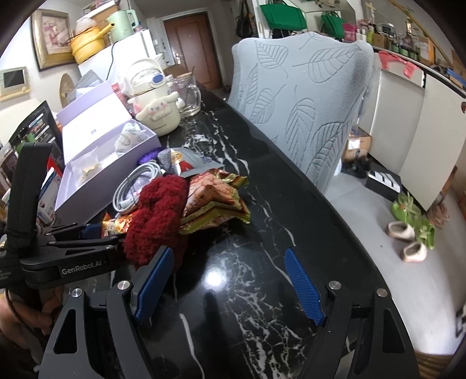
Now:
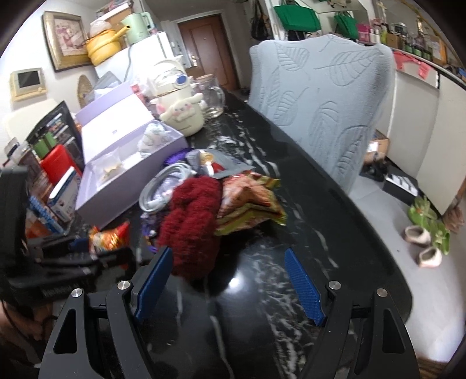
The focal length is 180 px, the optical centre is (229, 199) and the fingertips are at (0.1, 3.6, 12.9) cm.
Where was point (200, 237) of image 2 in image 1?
[163, 236]
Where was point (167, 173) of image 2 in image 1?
[139, 173]
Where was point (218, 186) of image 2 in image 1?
[184, 185]
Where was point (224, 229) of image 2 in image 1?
[189, 228]
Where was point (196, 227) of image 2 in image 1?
[159, 226]
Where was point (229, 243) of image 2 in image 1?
[197, 242]
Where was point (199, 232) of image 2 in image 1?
[162, 231]
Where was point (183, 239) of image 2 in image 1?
[147, 238]
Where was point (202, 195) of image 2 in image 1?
[167, 194]
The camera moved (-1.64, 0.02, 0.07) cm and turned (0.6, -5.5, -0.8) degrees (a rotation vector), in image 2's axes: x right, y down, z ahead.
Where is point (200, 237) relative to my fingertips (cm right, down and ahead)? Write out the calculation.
Same point in image 1: (163, 236)
Lens distortion: too large to triangulate
Depth by eye ≈ 13.1 cm
Right of the camera ≈ -2.2 cm
Down from the camera ≈ 2.9 cm
Offset = (right, down, depth) - fingertips = (-2.2, 2.9, 13.1) - (0.1, 3.6, 12.9) = (-2.3, -0.7, 0.2) cm
Between the fingers? maybe
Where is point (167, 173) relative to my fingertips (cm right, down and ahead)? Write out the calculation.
Same point in image 1: (139, 173)
Lens distortion: too large to triangulate
Depth by eye ≈ 22.2 cm
Right of the camera ≈ -8.0 cm
Down from the camera ≈ -3.3 cm
Offset = (right, down, depth) - fingertips = (-8.0, -3.3, 22.2) - (0.1, 3.6, 12.9) = (-8.1, -6.9, 9.3) cm
Between the fingers? no
